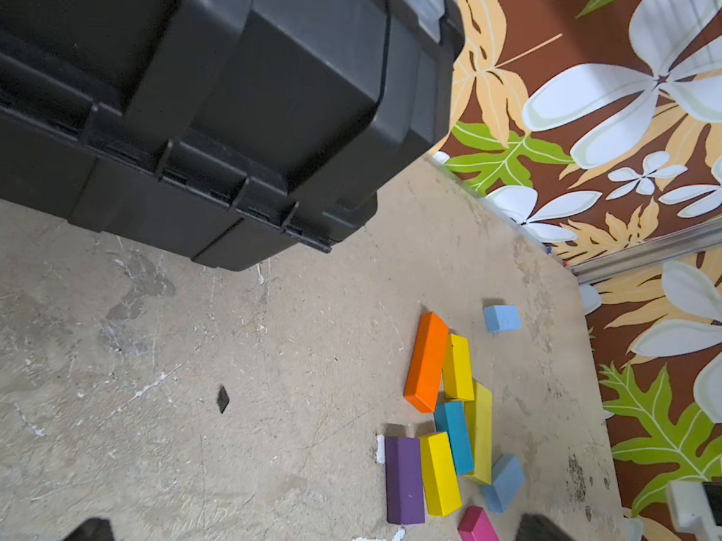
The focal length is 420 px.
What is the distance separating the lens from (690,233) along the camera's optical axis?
0.775 m

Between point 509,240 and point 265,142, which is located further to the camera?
point 509,240

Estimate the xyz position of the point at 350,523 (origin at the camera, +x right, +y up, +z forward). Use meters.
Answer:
(-0.009, -0.172, 0.290)

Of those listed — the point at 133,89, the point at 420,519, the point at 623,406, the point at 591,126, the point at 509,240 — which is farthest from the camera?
the point at 623,406

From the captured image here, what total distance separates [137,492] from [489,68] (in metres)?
0.490

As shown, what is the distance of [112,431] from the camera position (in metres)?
0.199

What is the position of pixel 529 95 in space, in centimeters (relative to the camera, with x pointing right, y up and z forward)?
(19.0, 18.7, 52.0)

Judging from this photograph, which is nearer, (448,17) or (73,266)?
(448,17)

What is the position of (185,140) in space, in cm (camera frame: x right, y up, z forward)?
(-6.5, 4.4, 15.2)

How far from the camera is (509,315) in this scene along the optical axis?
1.758 feet

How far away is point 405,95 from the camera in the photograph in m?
0.159

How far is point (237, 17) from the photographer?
0.118 meters

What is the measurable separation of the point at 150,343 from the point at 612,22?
498mm

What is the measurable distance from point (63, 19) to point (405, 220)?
36.7 centimetres

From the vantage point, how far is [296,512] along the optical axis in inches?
10.29

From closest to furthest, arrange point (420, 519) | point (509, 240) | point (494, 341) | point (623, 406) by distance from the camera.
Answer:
point (420, 519), point (494, 341), point (509, 240), point (623, 406)

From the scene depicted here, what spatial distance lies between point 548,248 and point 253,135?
760mm

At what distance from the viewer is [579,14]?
440 millimetres

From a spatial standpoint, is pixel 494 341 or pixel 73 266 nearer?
pixel 73 266

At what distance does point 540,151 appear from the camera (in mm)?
602

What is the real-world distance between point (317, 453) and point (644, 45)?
495 mm

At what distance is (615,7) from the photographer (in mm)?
436

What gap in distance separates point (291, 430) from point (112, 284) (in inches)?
5.68
